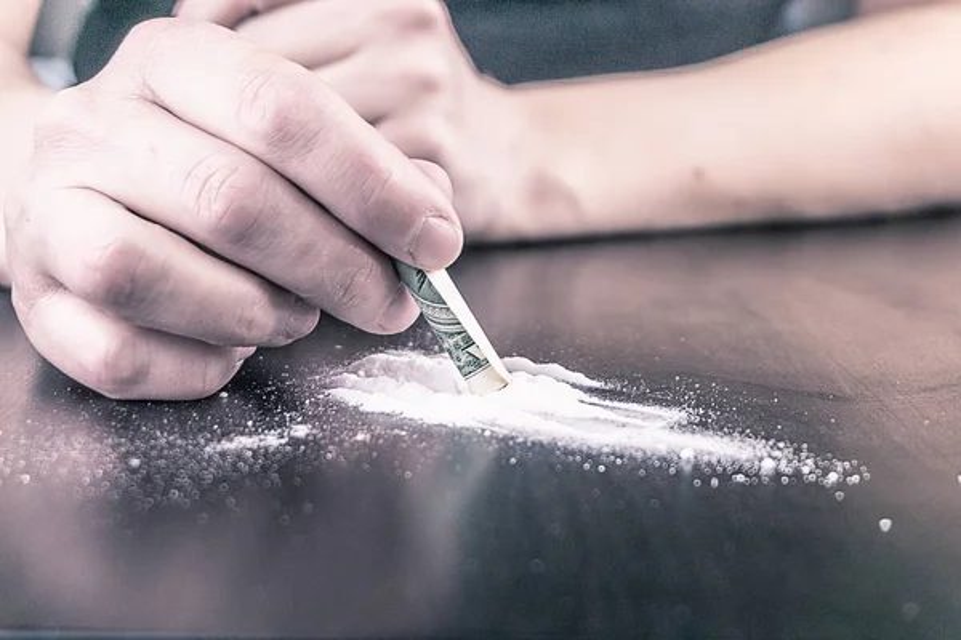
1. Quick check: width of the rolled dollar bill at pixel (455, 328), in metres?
0.008 m
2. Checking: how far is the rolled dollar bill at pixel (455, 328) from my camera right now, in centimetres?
27.8 cm
